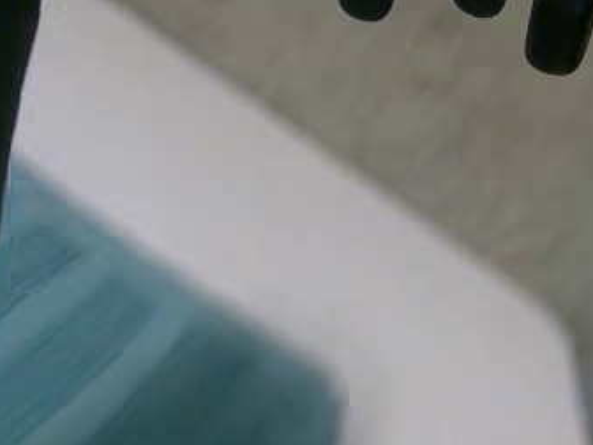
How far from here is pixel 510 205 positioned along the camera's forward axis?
2.069ft

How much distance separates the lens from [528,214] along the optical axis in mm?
628

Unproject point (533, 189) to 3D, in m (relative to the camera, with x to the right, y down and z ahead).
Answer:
(0.216, -0.030, 0.620)

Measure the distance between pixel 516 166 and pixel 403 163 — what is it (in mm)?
102

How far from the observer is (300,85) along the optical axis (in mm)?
650

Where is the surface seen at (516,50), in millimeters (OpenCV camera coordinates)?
(188, -147, 590)

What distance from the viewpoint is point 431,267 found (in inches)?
22.83

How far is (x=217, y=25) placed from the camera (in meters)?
0.654

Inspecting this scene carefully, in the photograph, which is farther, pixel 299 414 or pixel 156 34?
pixel 156 34

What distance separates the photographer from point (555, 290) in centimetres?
64.3

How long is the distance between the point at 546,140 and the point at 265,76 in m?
0.261

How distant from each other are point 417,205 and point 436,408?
294 millimetres

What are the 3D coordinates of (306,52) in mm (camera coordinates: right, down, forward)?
(10, -154, 640)

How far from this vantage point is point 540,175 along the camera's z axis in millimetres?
615

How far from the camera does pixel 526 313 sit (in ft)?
2.010

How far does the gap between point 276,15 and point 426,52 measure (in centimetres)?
13.9

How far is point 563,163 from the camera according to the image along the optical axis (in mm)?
606

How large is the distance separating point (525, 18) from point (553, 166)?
0.130 metres

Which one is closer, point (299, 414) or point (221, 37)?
point (299, 414)

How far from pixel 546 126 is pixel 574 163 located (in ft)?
0.137
